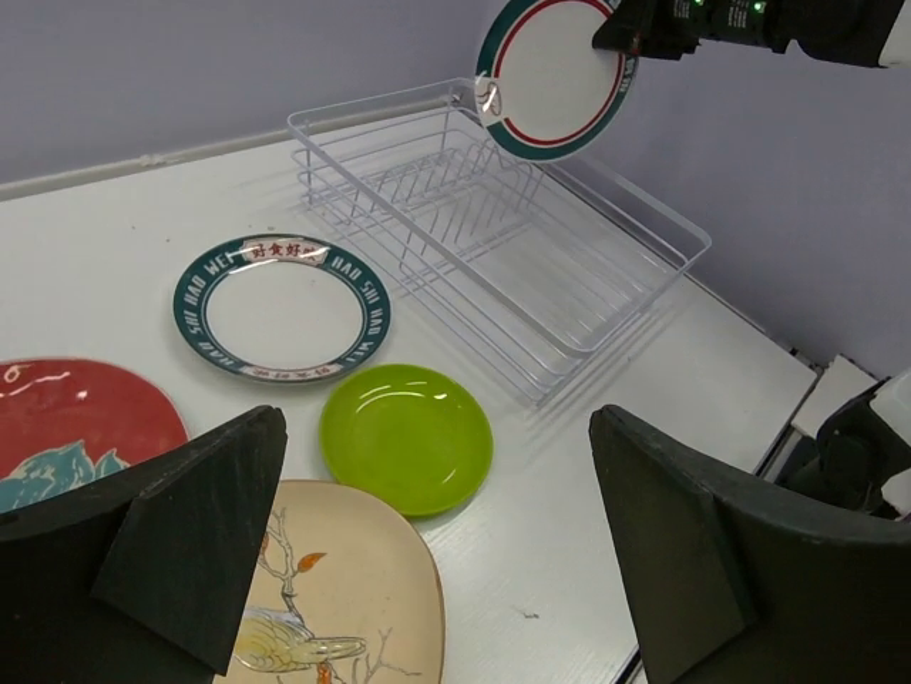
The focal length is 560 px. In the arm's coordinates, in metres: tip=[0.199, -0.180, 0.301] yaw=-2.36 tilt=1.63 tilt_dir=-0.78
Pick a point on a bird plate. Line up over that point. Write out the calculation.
Bird plate: pixel (346, 594)
Spot straight below the gripper: (341, 674)
Error right in the picture ≈ -0.004 m
Error up in the picture ≈ 0.049 m
Picture right, in the arm's axes = (cos(yaw), sin(yaw)) = (cos(-2.36), sin(-2.36)) = (-0.710, -0.704)
Picture up, in the arm's axes = (-sin(yaw), cos(yaw)) = (0.704, -0.710)
Move = error right * picture right + error up * picture up = -0.004 * (-0.710, -0.704) + 0.049 * (0.704, -0.710) = (0.037, -0.032) m
New position = tip + move = (0.199, -0.180) + (0.037, -0.032) = (0.236, -0.212) m
Length of the move = sqrt(0.037^2 + (-0.032)^2) = 0.049 m
Lined up to begin with (within 0.02 m)? 0.049 >= 0.02, so no
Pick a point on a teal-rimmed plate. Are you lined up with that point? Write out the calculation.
Teal-rimmed plate: pixel (286, 309)
Spot straight below the gripper: (341, 674)
Error right in the picture ≈ -0.097 m
Error up in the picture ≈ 0.313 m
Picture right, in the arm's axes = (cos(yaw), sin(yaw)) = (cos(-2.36), sin(-2.36)) = (-0.710, -0.704)
Picture up, in the arm's axes = (-sin(yaw), cos(yaw)) = (0.704, -0.710)
Move = error right * picture right + error up * picture up = -0.097 * (-0.710, -0.704) + 0.313 * (0.704, -0.710) = (0.289, -0.154) m
New position = tip + move = (0.199, -0.180) + (0.289, -0.154) = (0.488, -0.334) m
Length of the move = sqrt(0.289^2 + (-0.154)^2) = 0.327 m
Lined up (within 0.02 m)? 0.327 >= 0.02, so no
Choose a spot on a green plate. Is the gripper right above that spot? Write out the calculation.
Green plate: pixel (406, 438)
Spot straight below the gripper: (341, 674)
Error right in the picture ≈ 0.030 m
Error up in the picture ≈ 0.185 m
Picture right, in the arm's axes = (cos(yaw), sin(yaw)) = (cos(-2.36), sin(-2.36)) = (-0.710, -0.704)
Picture up, in the arm's axes = (-sin(yaw), cos(yaw)) = (0.704, -0.710)
Move = error right * picture right + error up * picture up = 0.030 * (-0.710, -0.704) + 0.185 * (0.704, -0.710) = (0.109, -0.152) m
New position = tip + move = (0.199, -0.180) + (0.109, -0.152) = (0.308, -0.332) m
Length of the move = sqrt(0.109^2 + (-0.152)^2) = 0.187 m
Lined up (within 0.02 m)? 0.187 >= 0.02, so no
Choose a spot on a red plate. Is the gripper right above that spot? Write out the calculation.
Red plate: pixel (80, 419)
Spot straight below the gripper: (341, 674)
Error right in the picture ≈ -0.220 m
Error up in the picture ≈ 0.156 m
Picture right, in the arm's axes = (cos(yaw), sin(yaw)) = (cos(-2.36), sin(-2.36)) = (-0.710, -0.704)
Picture up, in the arm's axes = (-sin(yaw), cos(yaw)) = (0.704, -0.710)
Move = error right * picture right + error up * picture up = -0.220 * (-0.710, -0.704) + 0.156 * (0.704, -0.710) = (0.266, 0.044) m
New position = tip + move = (0.199, -0.180) + (0.266, 0.044) = (0.465, -0.136) m
Length of the move = sqrt(0.266^2 + 0.044^2) = 0.270 m
Lined up (within 0.02 m)? 0.270 >= 0.02, so no
